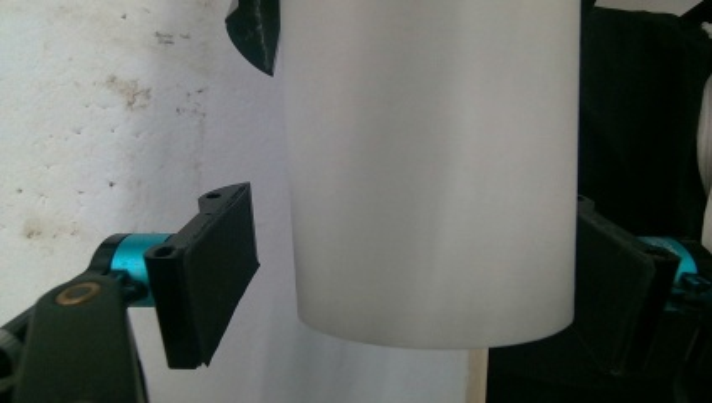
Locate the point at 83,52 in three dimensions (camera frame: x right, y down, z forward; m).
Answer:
(-0.128, -0.069, 0.169)

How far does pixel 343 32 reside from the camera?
0.208 feet

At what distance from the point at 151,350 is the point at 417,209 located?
0.16 metres

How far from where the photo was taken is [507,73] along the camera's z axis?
0.208 ft

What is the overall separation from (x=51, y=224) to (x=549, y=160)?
20.0 cm

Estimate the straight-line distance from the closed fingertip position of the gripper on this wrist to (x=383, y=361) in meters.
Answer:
0.10

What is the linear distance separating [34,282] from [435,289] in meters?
0.19

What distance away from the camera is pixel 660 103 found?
0.32 metres

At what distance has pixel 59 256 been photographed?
0.16 m

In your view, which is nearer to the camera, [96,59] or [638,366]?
[638,366]

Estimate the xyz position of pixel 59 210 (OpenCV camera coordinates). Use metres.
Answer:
(-0.135, 0.004, 0.165)

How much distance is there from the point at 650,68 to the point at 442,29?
1.235 ft

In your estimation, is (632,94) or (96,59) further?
(632,94)

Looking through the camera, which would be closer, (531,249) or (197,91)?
(531,249)

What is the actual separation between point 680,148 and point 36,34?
0.46 metres

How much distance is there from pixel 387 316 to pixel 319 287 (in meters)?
0.01

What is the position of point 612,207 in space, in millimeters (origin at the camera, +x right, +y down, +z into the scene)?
(245, 6, 347)

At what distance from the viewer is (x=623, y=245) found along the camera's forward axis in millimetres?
68

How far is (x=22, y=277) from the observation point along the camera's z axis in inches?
6.36

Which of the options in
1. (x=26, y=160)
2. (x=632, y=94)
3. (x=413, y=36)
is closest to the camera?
(x=413, y=36)

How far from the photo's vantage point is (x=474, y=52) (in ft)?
0.20

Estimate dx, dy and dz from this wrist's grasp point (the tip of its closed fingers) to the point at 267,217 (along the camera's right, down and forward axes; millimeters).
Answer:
(-52, 0, 62)

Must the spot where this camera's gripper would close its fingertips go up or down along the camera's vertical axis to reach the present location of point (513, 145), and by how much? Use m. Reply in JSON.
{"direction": "up", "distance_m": 0.017}

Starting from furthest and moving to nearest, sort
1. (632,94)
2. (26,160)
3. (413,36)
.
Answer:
(632,94)
(26,160)
(413,36)

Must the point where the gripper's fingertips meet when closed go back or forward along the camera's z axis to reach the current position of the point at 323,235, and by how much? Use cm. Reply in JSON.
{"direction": "back", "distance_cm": 4.5}

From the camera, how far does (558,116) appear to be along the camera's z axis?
0.07 metres

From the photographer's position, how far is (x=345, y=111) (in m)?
0.07
